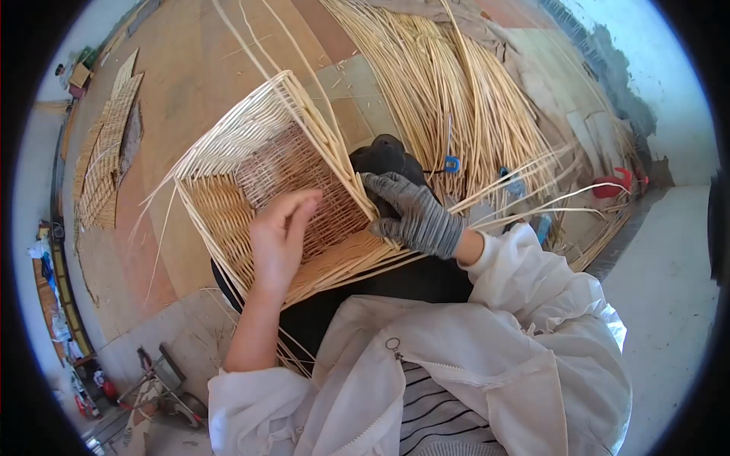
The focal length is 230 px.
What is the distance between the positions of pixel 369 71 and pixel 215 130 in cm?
79.7

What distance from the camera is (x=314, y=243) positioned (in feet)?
1.553

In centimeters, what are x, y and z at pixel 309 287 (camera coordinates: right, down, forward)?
(-8.6, 8.6, 31.1)

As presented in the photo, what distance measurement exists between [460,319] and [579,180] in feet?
3.876

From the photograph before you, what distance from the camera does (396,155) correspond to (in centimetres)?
33.3

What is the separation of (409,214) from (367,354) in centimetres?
19.8

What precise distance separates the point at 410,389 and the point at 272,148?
0.475 m

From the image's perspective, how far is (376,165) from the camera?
0.340m

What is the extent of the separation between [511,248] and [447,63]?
2.877 feet

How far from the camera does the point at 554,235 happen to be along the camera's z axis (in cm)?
81.0

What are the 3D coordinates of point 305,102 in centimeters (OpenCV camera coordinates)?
(-8.2, -15.4, 25.3)

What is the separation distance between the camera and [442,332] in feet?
0.831

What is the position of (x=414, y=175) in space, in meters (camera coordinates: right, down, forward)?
(0.063, -0.072, 0.330)

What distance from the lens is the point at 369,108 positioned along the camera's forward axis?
2.718ft

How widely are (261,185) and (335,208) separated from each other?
167 mm

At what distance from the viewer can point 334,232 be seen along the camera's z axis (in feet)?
1.541

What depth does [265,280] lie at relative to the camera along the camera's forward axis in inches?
9.31

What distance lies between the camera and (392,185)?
0.264 m
